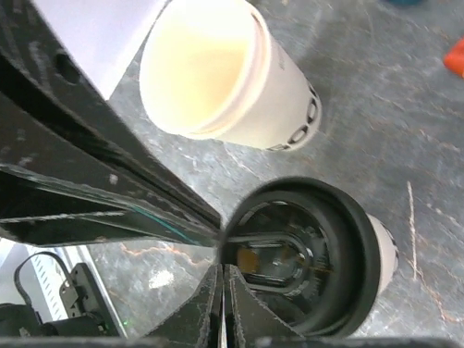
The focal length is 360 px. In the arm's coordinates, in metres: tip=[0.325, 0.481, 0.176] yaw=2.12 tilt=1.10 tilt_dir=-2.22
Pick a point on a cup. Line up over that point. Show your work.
Cup: at (218, 79)
Going straight down, the gripper lands at: (270, 271)
Offset right in the image ≈ -0.062 m
Offset up in the image ≈ 0.138 m
Image right, in the arm's axes = (cos(yaw), sin(yaw)) = (cos(2.12), sin(2.12)) = (-0.522, 0.853)
Image up, in the arm's axes = (-sin(yaw), cos(yaw)) = (-0.853, -0.522)
Move = offset right × image right + offset up × image up = -0.062 × (-0.522, 0.853) + 0.138 × (-0.853, -0.522) = (-0.085, -0.125) m
Goal = tip + move = (0.325, 0.481) + (-0.085, -0.125) = (0.240, 0.356) m
Length of the move = √((-0.085)² + (-0.125)²) = 0.151 m
Lined up before moving (within 0.02 m)? 0.151 ≥ 0.02, so no
